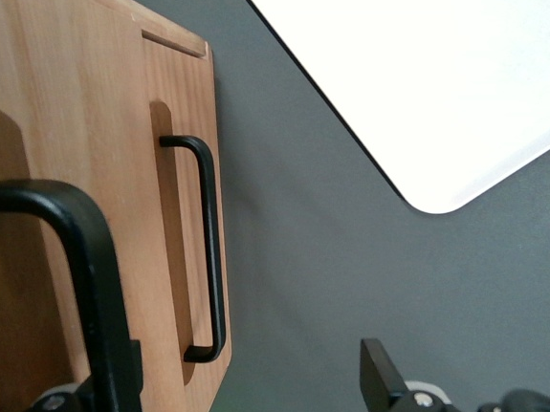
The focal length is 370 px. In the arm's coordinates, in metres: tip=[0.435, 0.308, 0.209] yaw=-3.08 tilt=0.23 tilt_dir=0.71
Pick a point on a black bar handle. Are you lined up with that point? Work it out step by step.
Black bar handle: at (74, 216)
Where the gripper would land: (304, 212)
Offset right in the image ≈ -0.035 m
Offset up in the image ≈ 0.067 m
Image right, in the arm's axes = (cos(yaw), sin(yaw)) = (cos(-3.08), sin(-3.08)) = (-0.998, -0.062)
Image up, in the arm's axes = (-sin(yaw), cos(yaw)) = (0.062, -0.998)
Move = offset right * image right + offset up * image up = -0.035 * (-0.998, -0.062) + 0.067 * (0.062, -0.998) = (0.039, -0.065) m
Goal = tip + move = (0.435, 0.308) + (0.039, -0.065) = (0.474, 0.243) m
Length of the move = sqrt(0.039^2 + (-0.065)^2) = 0.076 m
Lined up (within 0.02 m)? 0.076 >= 0.02, so no
